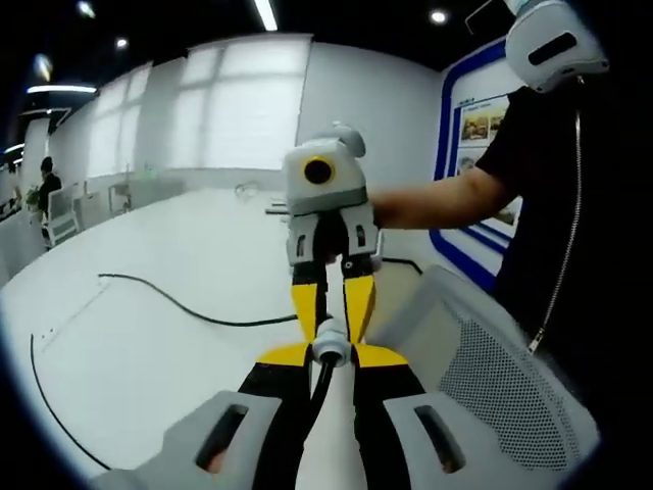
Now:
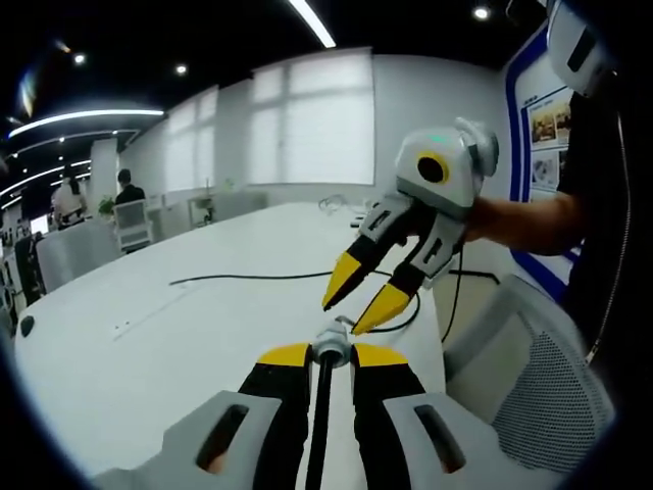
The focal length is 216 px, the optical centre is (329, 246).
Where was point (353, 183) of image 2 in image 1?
[272, 169]
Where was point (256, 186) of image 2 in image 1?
[175, 171]
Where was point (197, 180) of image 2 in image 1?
[118, 164]
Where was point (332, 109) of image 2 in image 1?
[259, 94]
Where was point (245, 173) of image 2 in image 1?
[165, 157]
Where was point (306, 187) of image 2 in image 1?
[224, 172]
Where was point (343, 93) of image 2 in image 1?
[274, 78]
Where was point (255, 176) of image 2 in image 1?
[175, 160]
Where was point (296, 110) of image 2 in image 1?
[224, 93]
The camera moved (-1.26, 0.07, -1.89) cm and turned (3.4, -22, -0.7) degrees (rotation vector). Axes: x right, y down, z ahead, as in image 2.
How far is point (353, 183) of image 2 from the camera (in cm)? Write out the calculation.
Same point in image 1: (272, 169)
Lens distortion: small
Without the rotation = (272, 169) rotated by (-3.4, 22, 0.7) degrees = (357, 185)
Disparity in x = 357 - 353 = 4 px, too small to triangulate
Depth by eye ≈ 242.8 cm
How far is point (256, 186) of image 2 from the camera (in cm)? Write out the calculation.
Same point in image 1: (175, 171)
Lens distortion: too large to triangulate
Depth by eye ≈ 281.8 cm
